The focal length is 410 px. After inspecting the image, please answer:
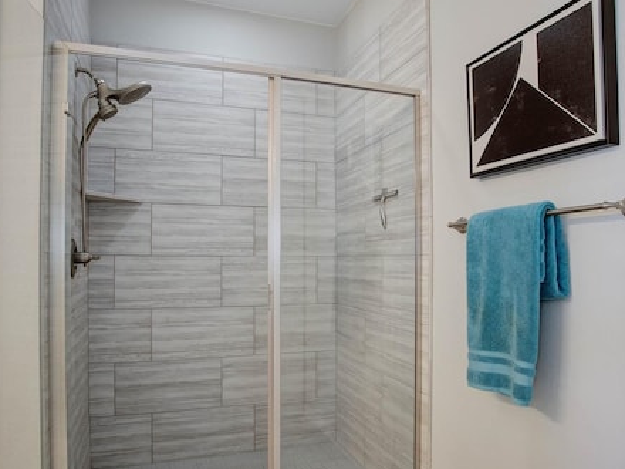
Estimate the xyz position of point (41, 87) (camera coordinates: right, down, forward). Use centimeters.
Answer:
(-93, -50, 141)

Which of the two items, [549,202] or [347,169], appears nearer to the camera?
[549,202]

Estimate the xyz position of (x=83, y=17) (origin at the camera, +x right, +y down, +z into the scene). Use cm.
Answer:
(-117, -110, 214)

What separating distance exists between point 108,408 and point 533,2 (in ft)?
7.73

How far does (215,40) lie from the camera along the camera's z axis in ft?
8.56

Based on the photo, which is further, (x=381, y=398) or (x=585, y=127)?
(x=381, y=398)

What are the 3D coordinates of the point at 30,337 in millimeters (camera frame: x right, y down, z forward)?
(-898, 328, 1268)

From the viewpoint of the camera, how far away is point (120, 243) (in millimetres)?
1911

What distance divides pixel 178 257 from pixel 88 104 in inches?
29.2

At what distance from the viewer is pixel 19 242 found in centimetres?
123

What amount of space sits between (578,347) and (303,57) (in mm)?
2350

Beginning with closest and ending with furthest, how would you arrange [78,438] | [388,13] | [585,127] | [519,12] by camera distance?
[585,127] < [519,12] < [78,438] < [388,13]

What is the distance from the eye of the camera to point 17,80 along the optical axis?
1.27m

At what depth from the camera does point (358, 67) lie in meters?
2.52

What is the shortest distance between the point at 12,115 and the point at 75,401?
1.11 metres

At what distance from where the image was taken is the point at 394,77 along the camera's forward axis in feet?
6.95

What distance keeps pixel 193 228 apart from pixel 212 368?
2.17 ft

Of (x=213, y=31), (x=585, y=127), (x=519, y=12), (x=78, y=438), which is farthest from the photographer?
(x=213, y=31)

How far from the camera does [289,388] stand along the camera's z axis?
1.70 m

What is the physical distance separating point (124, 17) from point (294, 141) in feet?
4.94

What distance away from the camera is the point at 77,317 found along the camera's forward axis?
5.48ft

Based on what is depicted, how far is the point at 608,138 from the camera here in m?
1.07

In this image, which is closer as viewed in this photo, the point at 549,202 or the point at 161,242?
the point at 549,202
